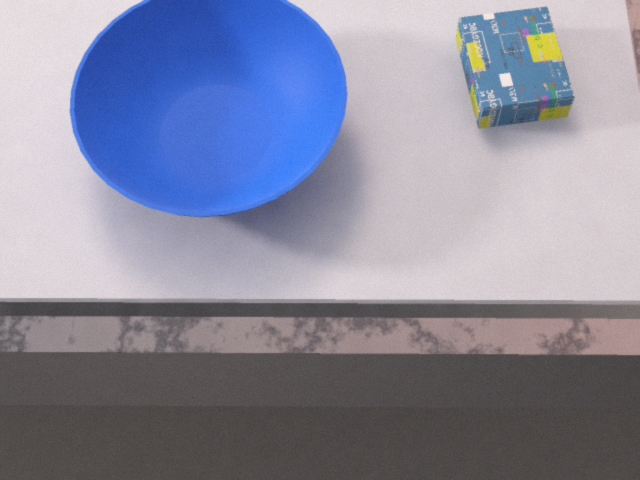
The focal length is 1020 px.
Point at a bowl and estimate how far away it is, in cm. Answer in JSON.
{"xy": [208, 103], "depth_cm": 73.7}
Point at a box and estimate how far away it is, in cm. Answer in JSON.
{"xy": [513, 67], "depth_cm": 72.0}
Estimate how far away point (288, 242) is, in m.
0.692
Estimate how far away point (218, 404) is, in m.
0.362
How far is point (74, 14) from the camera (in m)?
0.779
